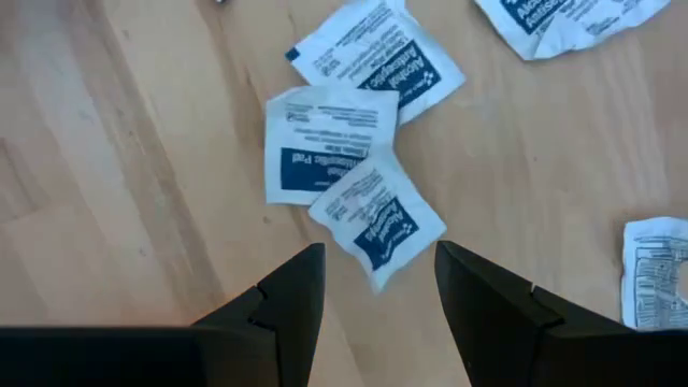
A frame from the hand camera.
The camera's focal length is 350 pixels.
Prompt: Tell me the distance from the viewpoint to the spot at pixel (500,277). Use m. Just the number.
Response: 0.08

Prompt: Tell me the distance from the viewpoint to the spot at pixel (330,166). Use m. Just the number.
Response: 0.14

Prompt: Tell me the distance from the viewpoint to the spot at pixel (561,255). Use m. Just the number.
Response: 0.14

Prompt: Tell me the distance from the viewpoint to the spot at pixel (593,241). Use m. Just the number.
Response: 0.14

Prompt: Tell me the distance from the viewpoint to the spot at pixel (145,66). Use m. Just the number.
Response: 0.14

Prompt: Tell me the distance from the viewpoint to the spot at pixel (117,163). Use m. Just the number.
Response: 0.15

